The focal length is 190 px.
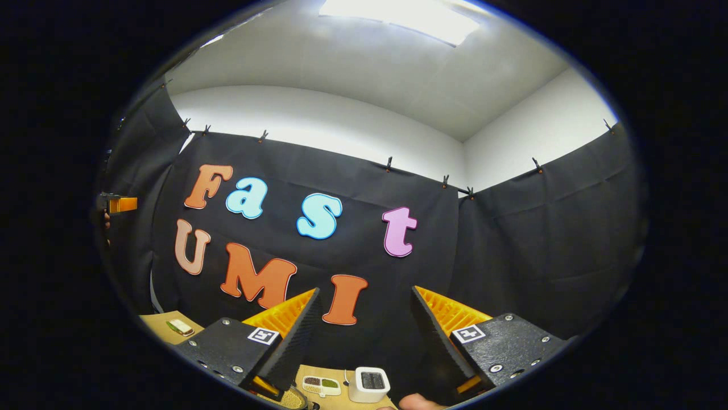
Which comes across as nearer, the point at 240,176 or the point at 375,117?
the point at 240,176

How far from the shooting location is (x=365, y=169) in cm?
80.7

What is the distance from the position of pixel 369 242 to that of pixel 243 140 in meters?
0.847

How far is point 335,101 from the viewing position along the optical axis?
66.48 inches

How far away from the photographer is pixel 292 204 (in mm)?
696

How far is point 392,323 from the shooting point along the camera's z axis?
2.254 feet

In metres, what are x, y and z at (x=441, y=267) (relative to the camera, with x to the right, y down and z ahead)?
(0.389, 0.333, 0.816)

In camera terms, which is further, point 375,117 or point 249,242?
point 375,117

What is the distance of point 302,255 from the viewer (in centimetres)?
66.2

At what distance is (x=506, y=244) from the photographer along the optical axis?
0.634 meters

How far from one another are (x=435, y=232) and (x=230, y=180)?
101.9cm

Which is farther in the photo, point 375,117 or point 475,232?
point 375,117

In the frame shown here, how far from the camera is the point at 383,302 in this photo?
0.700 meters

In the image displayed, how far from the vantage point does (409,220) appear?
0.803 m

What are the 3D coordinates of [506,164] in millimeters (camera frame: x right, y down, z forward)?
(1479, -533, 1414)

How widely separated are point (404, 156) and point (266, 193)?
1.484 meters

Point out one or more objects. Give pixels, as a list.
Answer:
- black cloth (546, 245)

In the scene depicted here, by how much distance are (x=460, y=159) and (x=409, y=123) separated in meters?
0.845
